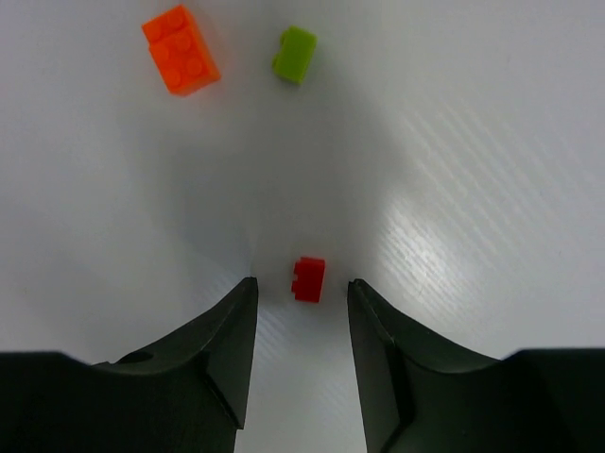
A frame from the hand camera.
Q: To guard the red lego seen at (x=309, y=269) against a sideways collision with the orange lego seen at (x=180, y=51), on which side of the red lego seen at (x=309, y=269) should a bumper go, right or left?
A: left
Q: Trimming the image from the top edge downward, which of the red lego seen at (x=309, y=269) or the orange lego seen at (x=180, y=51) stays visible longer?
A: the red lego
Q: For a viewer looking at a mirror reflection of this photo, which item sits on the left-hand side, the orange lego seen at (x=180, y=51) or the green lego seen at (x=290, y=63)?
A: the green lego
Q: Suppose the image is mirrored top-to-bottom; is the red lego seen at (x=309, y=269) then positioned higher in it than the green lego seen at (x=290, y=63)?
A: yes
